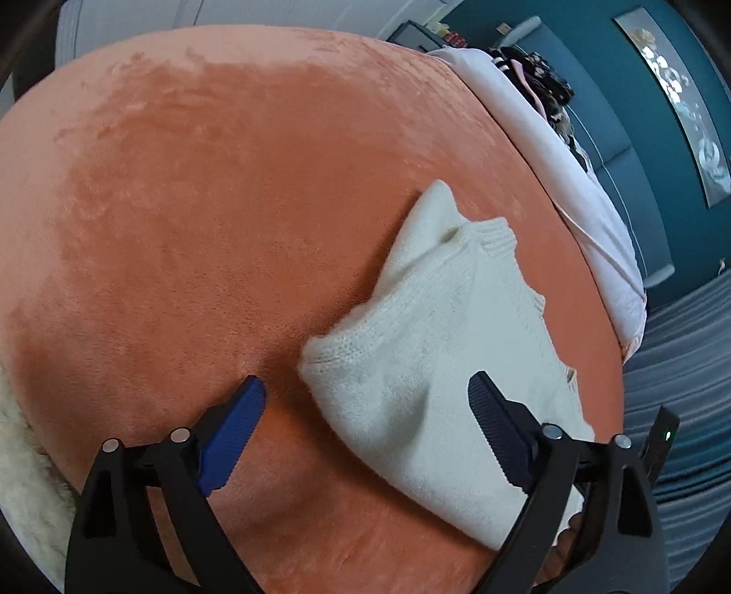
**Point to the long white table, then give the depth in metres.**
I can't answer that: there isn't a long white table in the photo.

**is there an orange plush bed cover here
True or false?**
true

